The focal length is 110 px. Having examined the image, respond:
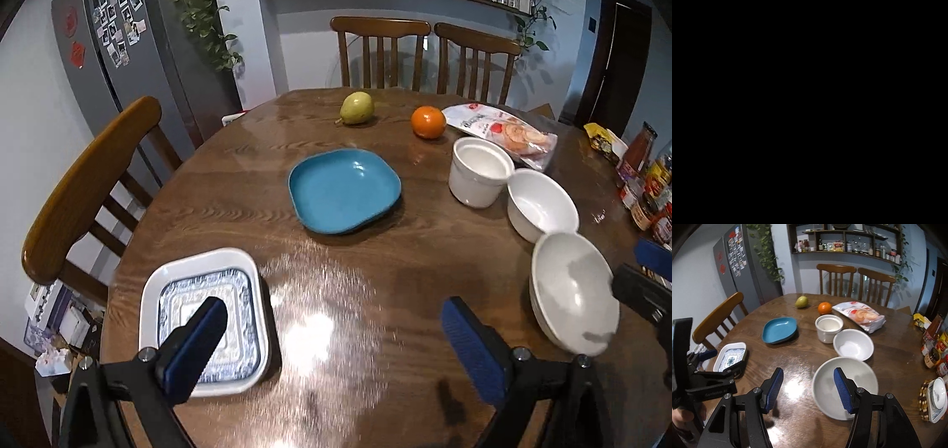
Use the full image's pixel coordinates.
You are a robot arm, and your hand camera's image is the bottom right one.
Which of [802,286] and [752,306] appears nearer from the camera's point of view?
[752,306]

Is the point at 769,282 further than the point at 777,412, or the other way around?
the point at 769,282

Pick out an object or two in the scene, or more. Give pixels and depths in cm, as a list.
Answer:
- white bowl (827, 387): 23.0 cm

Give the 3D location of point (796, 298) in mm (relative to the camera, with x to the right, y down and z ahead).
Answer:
(-77, -268, 612)

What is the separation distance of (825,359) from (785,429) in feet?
0.719

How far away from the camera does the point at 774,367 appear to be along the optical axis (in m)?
0.299

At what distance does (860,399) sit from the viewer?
64 mm

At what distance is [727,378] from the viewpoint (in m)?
0.109

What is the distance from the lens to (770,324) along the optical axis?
1.355 feet

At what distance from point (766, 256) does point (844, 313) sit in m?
1.222

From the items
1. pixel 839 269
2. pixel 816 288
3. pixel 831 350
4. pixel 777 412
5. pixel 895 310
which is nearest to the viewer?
pixel 777 412

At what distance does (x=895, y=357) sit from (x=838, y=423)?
0.280 m

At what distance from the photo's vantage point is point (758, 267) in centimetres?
90.8

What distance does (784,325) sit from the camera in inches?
16.41

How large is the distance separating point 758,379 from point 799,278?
1446 millimetres

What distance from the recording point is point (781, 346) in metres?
0.354

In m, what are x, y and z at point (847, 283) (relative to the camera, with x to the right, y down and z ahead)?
(0.488, -0.738, 1.141)

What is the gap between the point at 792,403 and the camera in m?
0.225
